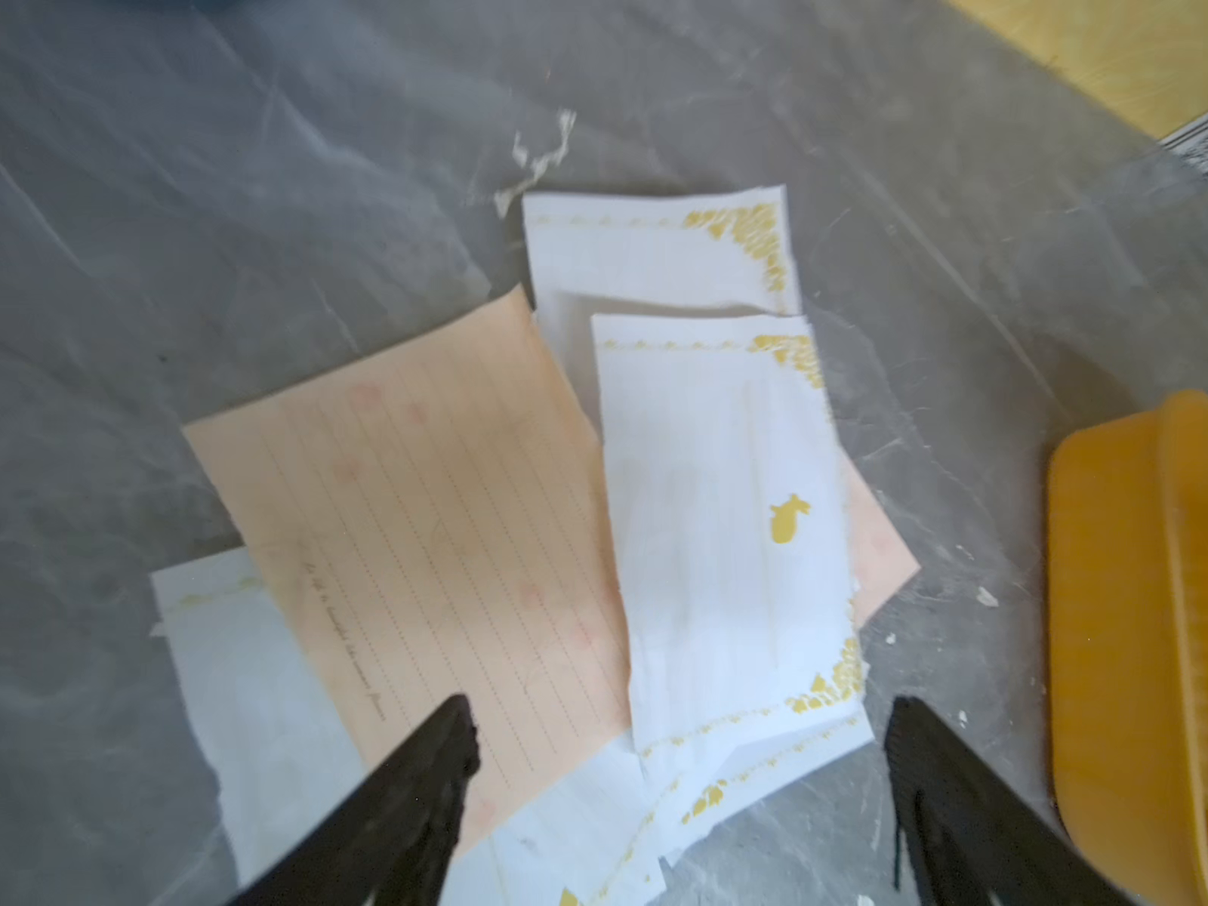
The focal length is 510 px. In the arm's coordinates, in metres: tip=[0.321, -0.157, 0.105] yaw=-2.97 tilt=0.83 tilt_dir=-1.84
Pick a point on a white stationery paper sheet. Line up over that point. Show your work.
White stationery paper sheet: at (724, 479)
Spot straight below the gripper: (573, 664)
Gap right in the image: about 0.053 m
Gap up in the image: about 0.060 m
Image right, in the arm's axes = (cos(yaw), sin(yaw)) = (cos(-2.97), sin(-2.97)) = (-0.985, -0.171)
Image up, in the arm's axes = (-sin(yaw), cos(yaw)) = (0.171, -0.985)
Move = gap right * image right + gap up * image up = 0.053 * (-0.985, -0.171) + 0.060 * (0.171, -0.985) = (-0.042, -0.068) m
New position = tip + move = (0.321, -0.157) + (-0.042, -0.068) = (0.279, -0.225) m
Distance to move = sqrt((-0.042)^2 + (-0.068)^2) = 0.080 m
Lined up to begin with (within 0.02 m)? 0.080 >= 0.02, so no
